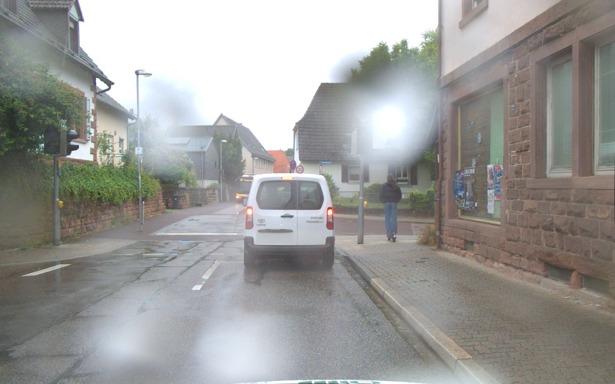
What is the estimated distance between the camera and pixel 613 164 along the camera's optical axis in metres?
6.25

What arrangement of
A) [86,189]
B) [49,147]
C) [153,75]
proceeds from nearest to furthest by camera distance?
[49,147], [86,189], [153,75]

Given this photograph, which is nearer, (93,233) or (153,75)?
(93,233)

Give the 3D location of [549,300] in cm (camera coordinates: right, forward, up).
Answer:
(293, 638, -131)

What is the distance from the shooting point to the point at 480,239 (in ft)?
31.8

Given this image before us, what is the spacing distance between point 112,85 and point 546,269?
21.8m

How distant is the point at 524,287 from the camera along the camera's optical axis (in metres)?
7.18

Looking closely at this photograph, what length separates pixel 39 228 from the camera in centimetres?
1356

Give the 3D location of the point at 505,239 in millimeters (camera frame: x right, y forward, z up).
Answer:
(3218, 8606, -806)

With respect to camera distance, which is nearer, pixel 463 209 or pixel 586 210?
pixel 586 210

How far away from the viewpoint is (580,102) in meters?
6.57

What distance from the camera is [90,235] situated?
16.4 meters

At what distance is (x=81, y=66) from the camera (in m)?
20.7

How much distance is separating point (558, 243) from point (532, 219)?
2.54 ft

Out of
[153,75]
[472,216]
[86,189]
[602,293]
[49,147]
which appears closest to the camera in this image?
[602,293]

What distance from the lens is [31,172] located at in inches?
528

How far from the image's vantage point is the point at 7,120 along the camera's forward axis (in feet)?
38.3

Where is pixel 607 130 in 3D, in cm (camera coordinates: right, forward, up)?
(368, 645, 70)

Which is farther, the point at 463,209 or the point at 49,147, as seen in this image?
the point at 49,147

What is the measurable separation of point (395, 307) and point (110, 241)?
36.3ft

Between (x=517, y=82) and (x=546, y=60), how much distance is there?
786mm

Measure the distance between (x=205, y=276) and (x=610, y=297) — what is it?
241 inches

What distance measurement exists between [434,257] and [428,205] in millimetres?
17931
